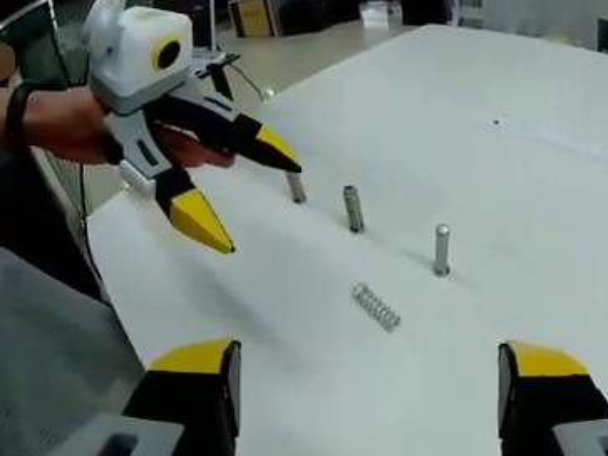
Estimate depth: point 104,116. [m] 0.231
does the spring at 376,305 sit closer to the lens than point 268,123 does Yes
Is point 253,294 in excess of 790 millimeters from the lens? No
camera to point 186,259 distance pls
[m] 0.430
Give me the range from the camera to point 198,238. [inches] 8.8
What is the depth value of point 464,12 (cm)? 189.9
